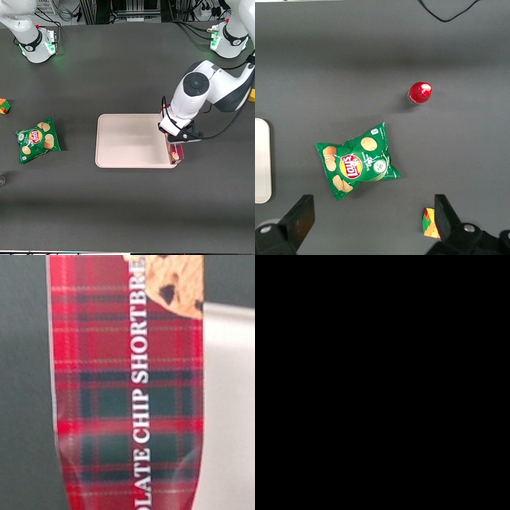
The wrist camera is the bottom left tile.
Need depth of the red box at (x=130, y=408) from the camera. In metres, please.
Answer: ~0.120 m
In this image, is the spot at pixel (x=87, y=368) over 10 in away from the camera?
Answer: No
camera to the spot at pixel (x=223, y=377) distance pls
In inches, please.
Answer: ~11.9 in
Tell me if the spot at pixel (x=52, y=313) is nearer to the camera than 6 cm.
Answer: No
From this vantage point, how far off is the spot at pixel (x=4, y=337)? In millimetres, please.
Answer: ~310 mm
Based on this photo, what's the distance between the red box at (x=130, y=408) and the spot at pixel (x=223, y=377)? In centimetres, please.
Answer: ~19.4 cm
